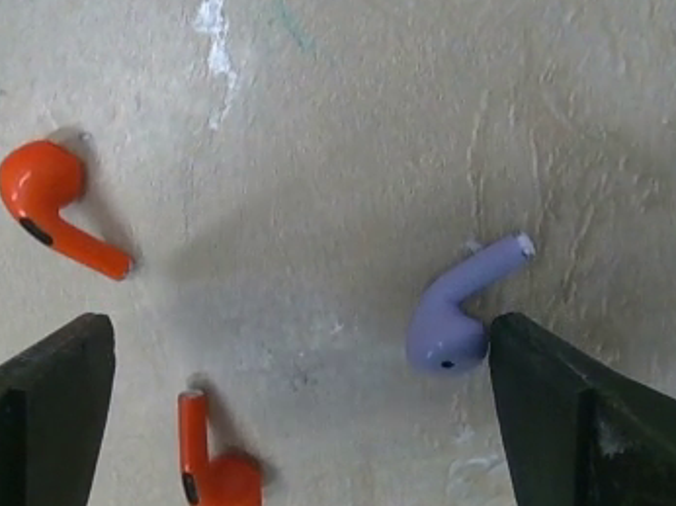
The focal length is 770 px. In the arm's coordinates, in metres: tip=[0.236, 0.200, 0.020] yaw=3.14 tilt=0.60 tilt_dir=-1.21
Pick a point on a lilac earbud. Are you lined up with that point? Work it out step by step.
Lilac earbud: pixel (448, 342)
Going straight down, the gripper lands at: (314, 310)
Error right in the picture ≈ 0.027 m
Error up in the picture ≈ -0.002 m
Picture right, in the arm's axes = (cos(yaw), sin(yaw)) = (cos(3.14), sin(3.14)) = (-1.000, 0.002)
Picture up, in the arm's axes = (-sin(yaw), cos(yaw)) = (-0.002, -1.000)
Move = error right × picture right + error up × picture up = 0.027 × (-1.000, 0.002) + (-0.002) × (-0.002, -1.000) = (-0.027, 0.002) m
Goal = tip + move = (0.236, 0.200) + (-0.027, 0.002) = (0.209, 0.202) m
Length of the move = √((-0.027)² + 0.002²) = 0.027 m
Lined up (within 0.02 m)? 0.027 ≥ 0.02, so no
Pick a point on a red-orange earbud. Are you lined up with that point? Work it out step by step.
Red-orange earbud: pixel (42, 172)
Going straight down, the gripper lands at: (314, 310)
Error right in the picture ≈ -0.052 m
Error up in the picture ≈ 0.030 m
Picture right, in the arm's axes = (cos(yaw), sin(yaw)) = (cos(3.14), sin(3.14)) = (-1.000, 0.002)
Picture up, in the arm's axes = (-sin(yaw), cos(yaw)) = (-0.002, -1.000)
Move = error right × picture right + error up × picture up = -0.052 × (-1.000, 0.002) + 0.030 × (-0.002, -1.000) = (0.052, -0.030) m
Goal = tip + move = (0.236, 0.200) + (0.052, -0.030) = (0.288, 0.170) m
Length of the move = √(0.052² + (-0.030)²) = 0.060 m
Lined up (within 0.02 m)? 0.060 ≥ 0.02, so no
